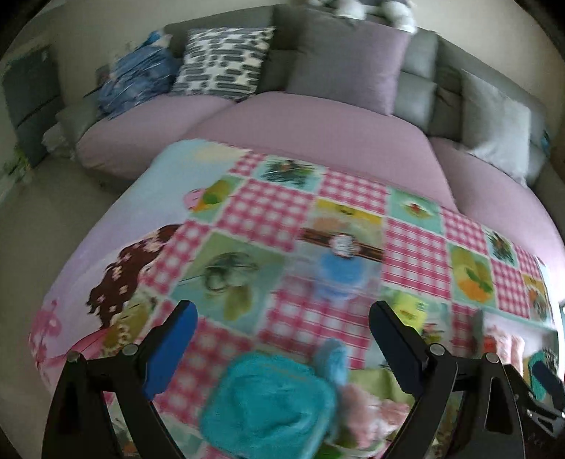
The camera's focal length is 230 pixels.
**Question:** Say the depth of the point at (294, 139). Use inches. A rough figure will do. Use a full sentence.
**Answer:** From the lens, the point at (294, 139) is about 20 in away.

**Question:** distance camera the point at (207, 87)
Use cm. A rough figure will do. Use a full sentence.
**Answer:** The point at (207, 87) is at a depth of 77 cm.

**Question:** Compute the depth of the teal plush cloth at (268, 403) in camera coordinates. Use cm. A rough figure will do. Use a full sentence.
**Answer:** From the lens, the teal plush cloth at (268, 403) is about 11 cm away.

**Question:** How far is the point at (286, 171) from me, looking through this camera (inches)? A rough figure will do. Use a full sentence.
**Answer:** The distance from the camera to the point at (286, 171) is 16 in.

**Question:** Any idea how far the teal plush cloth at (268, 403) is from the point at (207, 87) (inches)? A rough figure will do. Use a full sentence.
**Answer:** The actual distance between the teal plush cloth at (268, 403) and the point at (207, 87) is close to 40 in.

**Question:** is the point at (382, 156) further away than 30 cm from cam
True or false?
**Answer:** true

